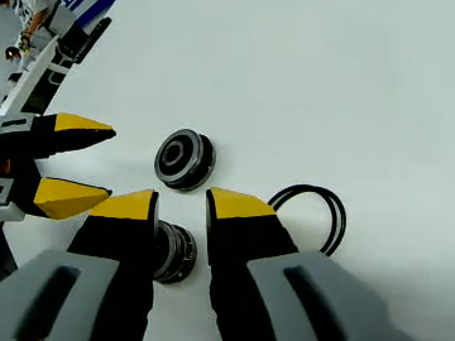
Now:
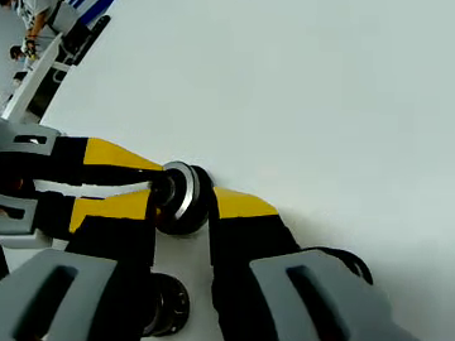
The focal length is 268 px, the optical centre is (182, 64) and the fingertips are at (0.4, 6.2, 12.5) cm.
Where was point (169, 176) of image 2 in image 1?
[178, 140]
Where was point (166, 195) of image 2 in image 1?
[172, 156]
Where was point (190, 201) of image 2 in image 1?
[195, 162]
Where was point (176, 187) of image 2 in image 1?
[183, 149]
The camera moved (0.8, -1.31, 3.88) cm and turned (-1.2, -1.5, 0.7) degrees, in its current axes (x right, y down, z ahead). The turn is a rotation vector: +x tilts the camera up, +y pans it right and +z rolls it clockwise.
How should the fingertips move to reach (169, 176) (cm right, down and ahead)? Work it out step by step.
Match in image 1: (178, 140)
Lens distortion: too large to triangulate
Depth by eye ≈ 14.0 cm
Right of the camera ≈ -0.7 cm
Down from the camera ≈ 6.2 cm
From the fingertips = (right, down, depth) - fingertips = (-0.7, 6.2, 14.0) - (0.4, 6.2, 12.5) = (-1.1, 0.0, 1.5) cm
Between the fingers? maybe
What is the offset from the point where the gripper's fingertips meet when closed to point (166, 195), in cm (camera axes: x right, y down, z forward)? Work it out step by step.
Match in image 1: (172, 156)
Lens distortion: too large to triangulate
Depth by eye ≈ 13.2 cm
Right of the camera ≈ -0.9 cm
Down from the camera ≈ 7.0 cm
From the fingertips = (right, down, depth) - fingertips = (-0.9, 7.0, 13.2) - (0.4, 6.2, 12.5) = (-1.3, 0.8, 0.7) cm
Between the fingers? maybe
